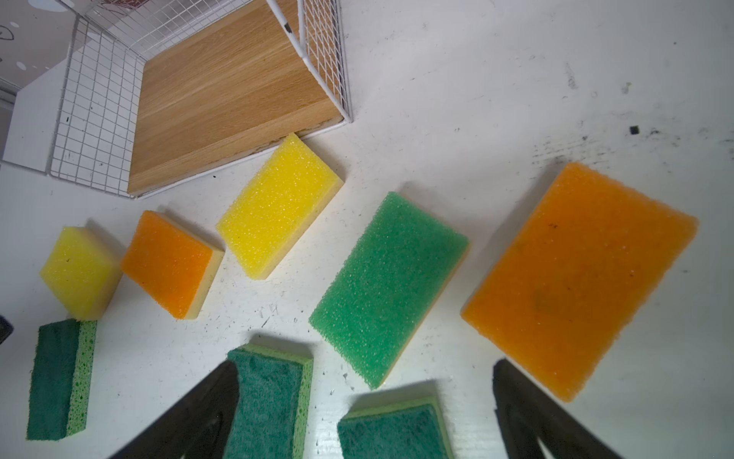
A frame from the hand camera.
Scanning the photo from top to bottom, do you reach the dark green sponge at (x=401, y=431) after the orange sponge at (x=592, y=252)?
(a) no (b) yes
(b)
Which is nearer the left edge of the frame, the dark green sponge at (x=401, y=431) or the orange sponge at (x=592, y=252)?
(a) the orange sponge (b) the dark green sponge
(b)
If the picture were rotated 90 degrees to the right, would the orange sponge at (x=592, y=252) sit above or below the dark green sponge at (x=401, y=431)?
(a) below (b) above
(a)
